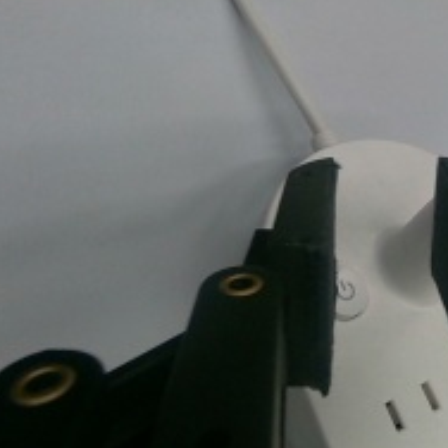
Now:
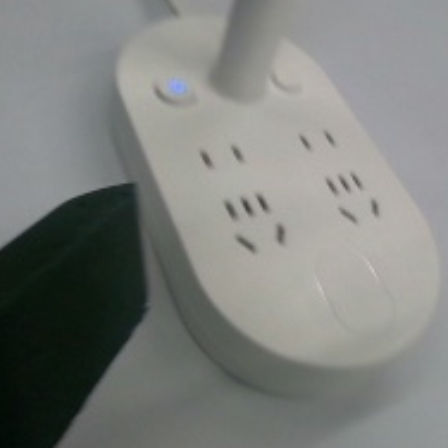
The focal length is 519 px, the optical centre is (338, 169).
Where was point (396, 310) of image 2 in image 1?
out of view
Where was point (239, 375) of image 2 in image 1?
out of view
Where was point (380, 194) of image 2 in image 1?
out of view
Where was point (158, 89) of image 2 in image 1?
hidden
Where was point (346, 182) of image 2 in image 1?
out of view
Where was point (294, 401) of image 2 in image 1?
out of view
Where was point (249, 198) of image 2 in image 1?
out of view
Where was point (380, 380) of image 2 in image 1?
out of view
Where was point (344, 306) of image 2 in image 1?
out of view
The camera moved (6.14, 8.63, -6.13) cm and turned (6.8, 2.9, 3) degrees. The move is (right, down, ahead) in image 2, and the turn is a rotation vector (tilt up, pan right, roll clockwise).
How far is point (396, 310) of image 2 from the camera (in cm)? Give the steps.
In image 1: out of view, so can't triangulate
Estimated depth ≈ 18.2 cm
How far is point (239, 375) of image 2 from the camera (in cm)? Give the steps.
In image 1: out of view, so can't triangulate
Estimated depth ≈ 17.0 cm
